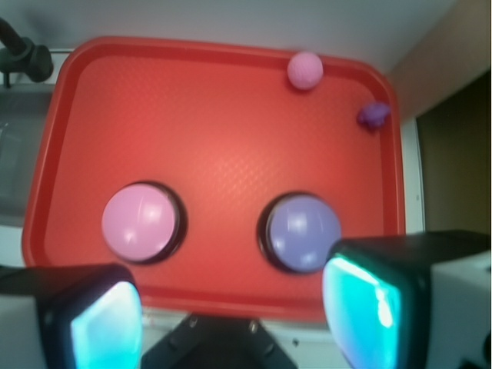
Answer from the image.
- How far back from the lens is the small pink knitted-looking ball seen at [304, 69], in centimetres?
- 28.3 centimetres, roughly.
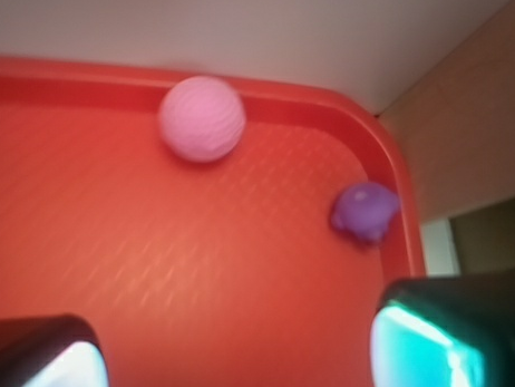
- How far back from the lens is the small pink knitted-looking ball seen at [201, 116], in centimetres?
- 16.5 centimetres, roughly.
